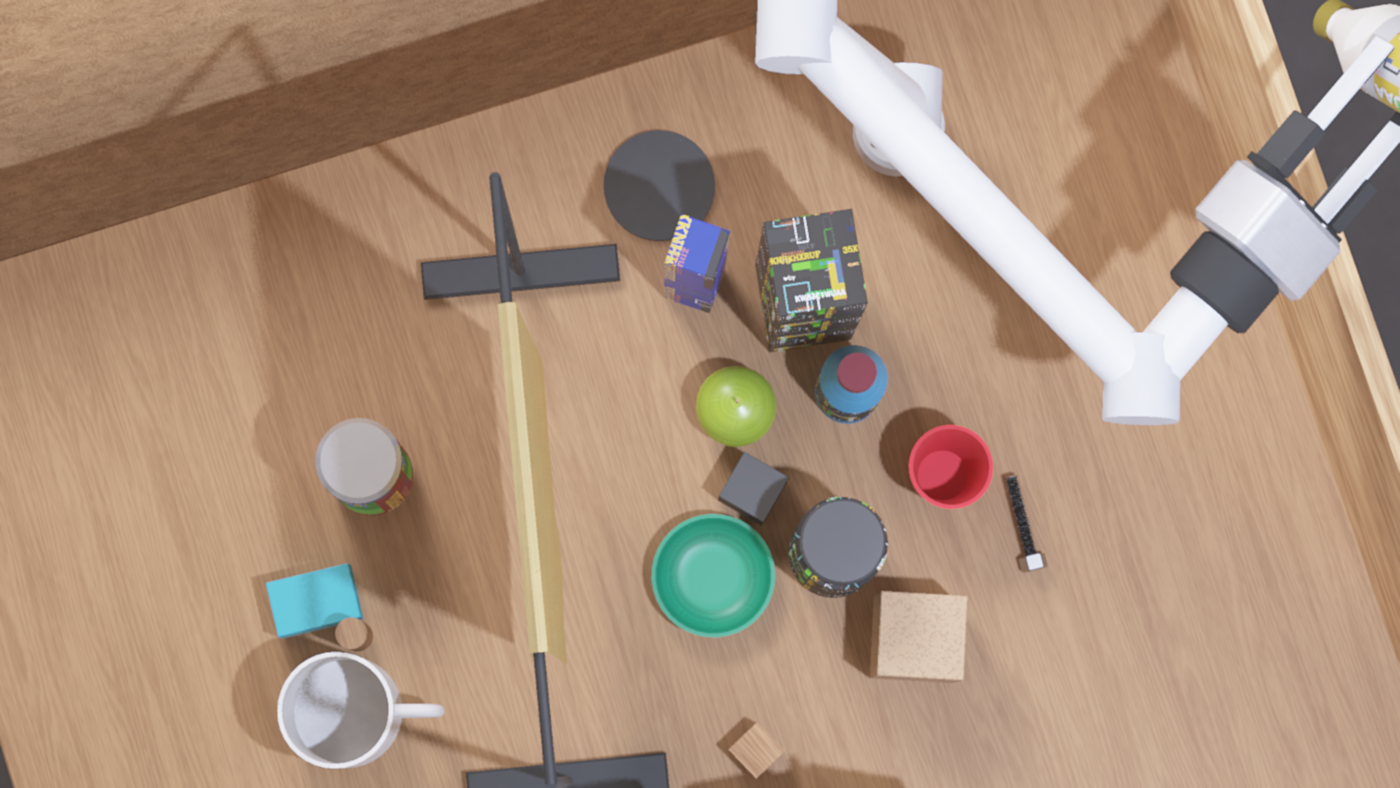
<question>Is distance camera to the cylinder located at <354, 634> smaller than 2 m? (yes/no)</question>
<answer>no</answer>
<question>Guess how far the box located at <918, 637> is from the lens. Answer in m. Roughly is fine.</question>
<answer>roughly 2.4 m</answer>
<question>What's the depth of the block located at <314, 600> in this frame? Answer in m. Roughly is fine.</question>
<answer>roughly 2.4 m</answer>
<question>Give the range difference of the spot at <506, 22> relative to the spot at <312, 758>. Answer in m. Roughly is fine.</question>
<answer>roughly 0.4 m</answer>
